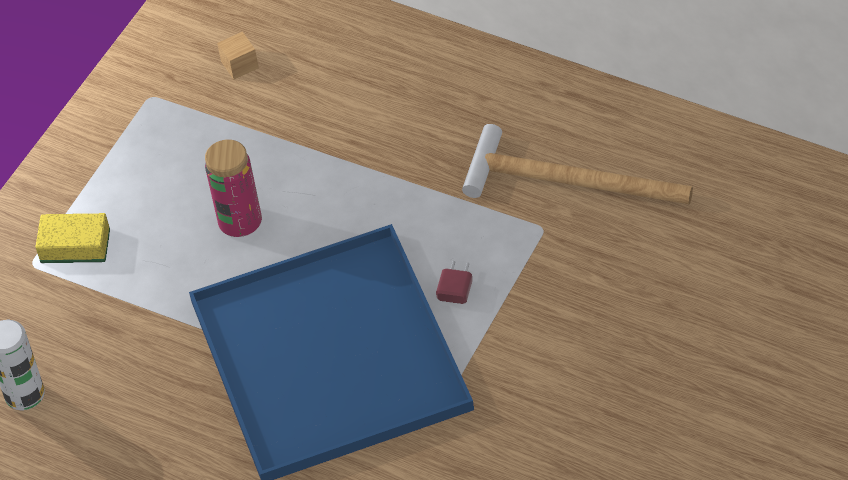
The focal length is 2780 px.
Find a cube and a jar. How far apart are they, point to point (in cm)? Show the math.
Cube: pixel (238, 55), depth ≈ 388.6 cm
Jar: pixel (232, 188), depth ≈ 364.9 cm
Difference in the image plane ≈ 19.1 cm
Depth difference = 388.6 - 364.9 = 23.7 cm
Total distance = √(difference in the image plane² + depth difference²) = √(19.1² + 23.7²) = 30.4 cm
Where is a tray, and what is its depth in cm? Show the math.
Position in the image: (329, 353)
Opposite edges: (225, 388), (433, 315)
Size in pixels = √((433 - 225)² + (388 - 315)²) = 220 px
Real size ≈ 28.6 cm
Distance from the camera = focal length · real size / size in pixels = 2780 · 28.6 / 220 = 361.4 cm
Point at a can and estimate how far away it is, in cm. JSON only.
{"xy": [18, 368], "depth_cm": 351.8}
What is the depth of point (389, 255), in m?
3.692
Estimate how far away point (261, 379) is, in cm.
358.5
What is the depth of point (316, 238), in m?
3.724
